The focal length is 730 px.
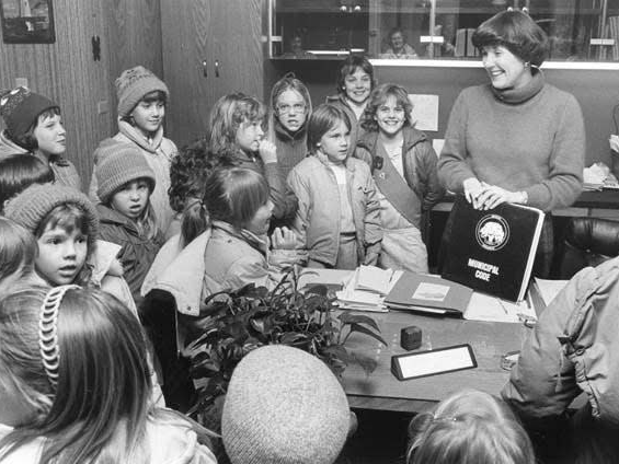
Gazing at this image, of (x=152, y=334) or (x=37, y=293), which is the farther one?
(x=152, y=334)

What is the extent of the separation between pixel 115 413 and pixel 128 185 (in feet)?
5.67

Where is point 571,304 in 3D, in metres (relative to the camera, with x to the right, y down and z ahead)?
(0.52, 0.15, 1.43)

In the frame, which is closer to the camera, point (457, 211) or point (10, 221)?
point (10, 221)

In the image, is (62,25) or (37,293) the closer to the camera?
(37,293)

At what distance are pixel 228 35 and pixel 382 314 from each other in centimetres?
266

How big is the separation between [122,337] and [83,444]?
171 millimetres

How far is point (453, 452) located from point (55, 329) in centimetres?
65

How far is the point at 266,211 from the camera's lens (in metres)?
2.58

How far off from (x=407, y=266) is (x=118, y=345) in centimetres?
234

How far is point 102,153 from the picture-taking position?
10.2ft

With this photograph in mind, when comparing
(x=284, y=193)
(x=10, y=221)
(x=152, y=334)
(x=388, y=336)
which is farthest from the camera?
(x=284, y=193)

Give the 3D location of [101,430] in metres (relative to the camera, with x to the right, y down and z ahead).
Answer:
(-0.33, 0.31, 1.15)

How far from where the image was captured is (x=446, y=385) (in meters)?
1.87

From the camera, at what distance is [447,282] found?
250cm

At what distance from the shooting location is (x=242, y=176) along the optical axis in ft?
8.21

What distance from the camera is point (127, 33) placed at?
4.20 metres

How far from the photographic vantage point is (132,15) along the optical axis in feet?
13.9

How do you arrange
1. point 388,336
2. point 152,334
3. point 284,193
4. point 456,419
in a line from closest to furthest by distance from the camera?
point 456,419 < point 388,336 < point 152,334 < point 284,193

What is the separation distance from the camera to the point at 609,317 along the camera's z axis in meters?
1.29

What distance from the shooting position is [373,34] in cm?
443

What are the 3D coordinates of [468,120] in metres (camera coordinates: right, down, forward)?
(0.60, -0.42, 2.71)

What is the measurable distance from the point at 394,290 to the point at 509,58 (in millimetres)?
913
